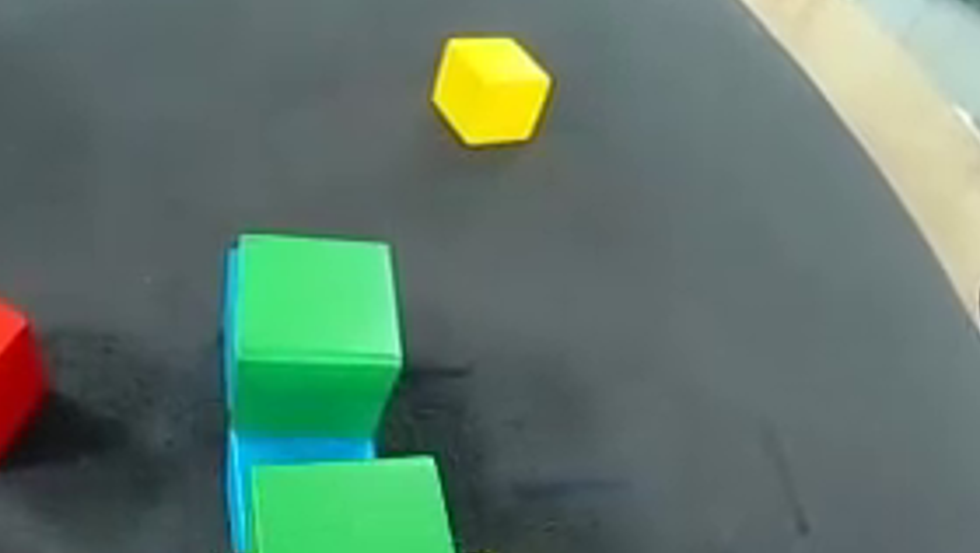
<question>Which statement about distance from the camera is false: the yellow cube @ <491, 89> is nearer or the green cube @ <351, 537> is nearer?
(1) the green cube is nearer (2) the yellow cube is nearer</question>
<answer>2</answer>
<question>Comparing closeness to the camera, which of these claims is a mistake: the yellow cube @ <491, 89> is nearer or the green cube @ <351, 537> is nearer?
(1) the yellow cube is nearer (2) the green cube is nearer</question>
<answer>1</answer>
